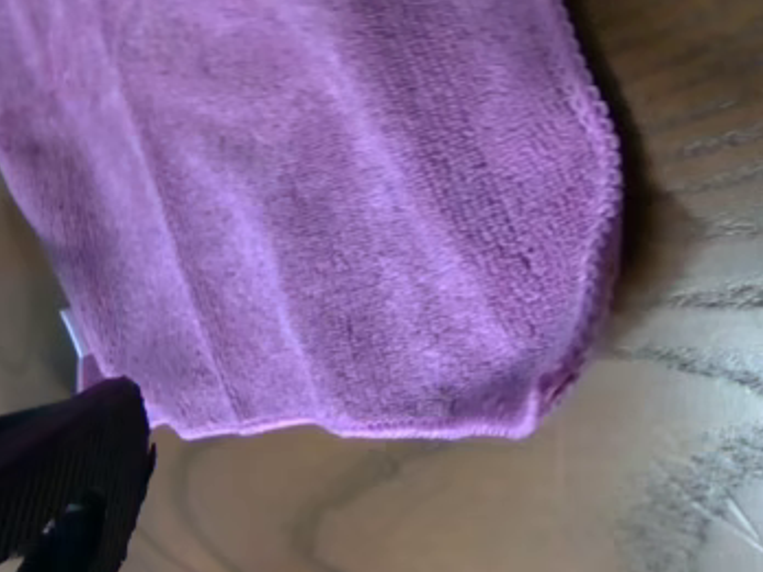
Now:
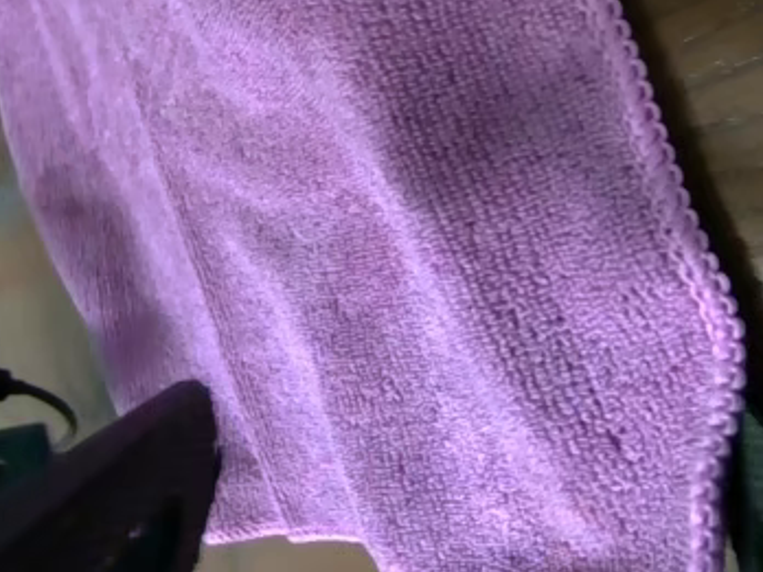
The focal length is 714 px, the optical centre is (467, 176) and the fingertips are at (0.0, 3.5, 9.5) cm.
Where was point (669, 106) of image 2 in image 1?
out of view
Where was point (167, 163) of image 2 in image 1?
[133, 90]
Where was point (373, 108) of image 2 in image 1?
out of view
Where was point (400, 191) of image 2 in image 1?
[354, 67]
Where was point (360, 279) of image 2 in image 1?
[316, 166]
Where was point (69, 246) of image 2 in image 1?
[31, 182]
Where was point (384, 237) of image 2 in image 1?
[337, 125]
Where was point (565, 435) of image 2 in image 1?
[487, 258]
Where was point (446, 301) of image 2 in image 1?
[391, 157]
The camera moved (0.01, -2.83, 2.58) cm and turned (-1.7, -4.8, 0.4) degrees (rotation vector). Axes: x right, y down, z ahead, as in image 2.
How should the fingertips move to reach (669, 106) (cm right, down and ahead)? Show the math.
Same point in image 1: out of view, so can't triangulate
Estimated depth ~ 9.2 cm
Right of the camera = (x - centre x) * depth / focal length = (669 - 467) * 9.2 / 714 = 2.6 cm
Down from the camera = (y - centre y) * depth / focal length = (106 - 176) * 9.2 / 714 = -0.9 cm
Offset = (right, down, depth) - fingertips = (2.6, -0.9, 9.2) - (0.0, 3.5, 9.5) = (2.6, -4.4, -0.3) cm
Between the fingers? no
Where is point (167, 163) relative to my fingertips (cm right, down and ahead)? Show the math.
Same point in image 1: (133, 90)
Lens distortion: small
Corrected for the turn = (133, 90) rotated by (1.7, 4.8, -0.4) degrees = (202, 74)
Shift in y = 74 - 163 = -89 px
Pixels from centre = 74 - 176 = -102 px
Depth = (focal length * move down - pixels from centre * move ahead) / shift = (714 * (-2.83) - (-102) * 2.58) / (-89) = (-2020.62 - (-263.16)) / (-89) = -1757.46 / (-89) = 19.7 cm
Right of the camera = (x - centre x) * depth / focal length = (167 - 467) * 19.7 / 714 = -8.3 cm
Down from the camera = (y - centre y) * depth / focal length = (163 - 176) * 19.7 / 714 = -0.4 cm
Offset = (right, down, depth) - fingertips = (-8.3, -0.4, 19.7) - (0.0, 3.5, 9.5) = (-8.3, -3.9, 10.2) cm
Between the fingers? no
